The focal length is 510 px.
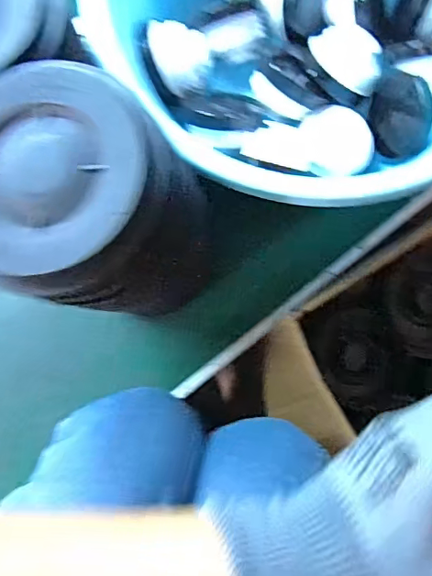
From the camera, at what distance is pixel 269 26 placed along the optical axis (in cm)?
48.3

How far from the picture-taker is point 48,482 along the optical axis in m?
0.362

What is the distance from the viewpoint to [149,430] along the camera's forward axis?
374mm

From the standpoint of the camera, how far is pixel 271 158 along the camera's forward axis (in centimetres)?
44.6

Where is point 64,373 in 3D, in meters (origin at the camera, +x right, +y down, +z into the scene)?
(-0.138, 0.076, 0.491)

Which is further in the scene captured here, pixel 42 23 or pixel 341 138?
pixel 341 138

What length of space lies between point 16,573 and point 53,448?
0.141 metres

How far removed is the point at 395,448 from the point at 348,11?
399 millimetres

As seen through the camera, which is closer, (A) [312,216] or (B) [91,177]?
(B) [91,177]

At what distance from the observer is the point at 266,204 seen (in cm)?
47.3

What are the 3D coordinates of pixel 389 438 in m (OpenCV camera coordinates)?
(0.084, 0.072, 0.248)

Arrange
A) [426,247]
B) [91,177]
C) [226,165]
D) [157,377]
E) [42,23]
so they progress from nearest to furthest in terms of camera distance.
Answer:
[91,177] → [42,23] → [226,165] → [157,377] → [426,247]

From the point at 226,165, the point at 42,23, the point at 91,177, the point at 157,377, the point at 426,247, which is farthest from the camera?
the point at 426,247

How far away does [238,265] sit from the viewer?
0.489 metres

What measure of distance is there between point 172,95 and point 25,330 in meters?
0.254

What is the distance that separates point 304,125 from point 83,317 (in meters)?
0.272

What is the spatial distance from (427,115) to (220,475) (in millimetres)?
333

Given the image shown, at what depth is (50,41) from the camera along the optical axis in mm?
302

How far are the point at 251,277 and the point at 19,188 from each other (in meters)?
0.271

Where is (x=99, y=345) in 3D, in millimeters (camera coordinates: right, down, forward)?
(-106, 51, 487)

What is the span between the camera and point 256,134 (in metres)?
0.441

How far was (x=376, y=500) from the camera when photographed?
23.2 centimetres

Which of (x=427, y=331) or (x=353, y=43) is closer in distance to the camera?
(x=353, y=43)
